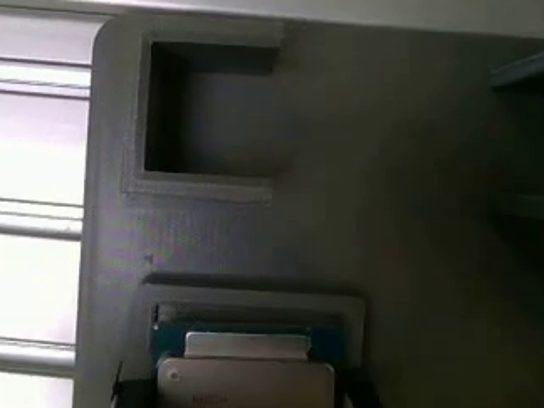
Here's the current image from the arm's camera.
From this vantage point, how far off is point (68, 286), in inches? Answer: 7.2 in
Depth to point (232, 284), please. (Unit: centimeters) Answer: 18.0 cm
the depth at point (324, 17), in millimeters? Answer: 186 mm
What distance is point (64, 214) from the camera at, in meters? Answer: 0.182 m
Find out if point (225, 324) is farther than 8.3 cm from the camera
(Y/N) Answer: Y
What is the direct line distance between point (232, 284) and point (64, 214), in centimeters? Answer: 5.1 cm
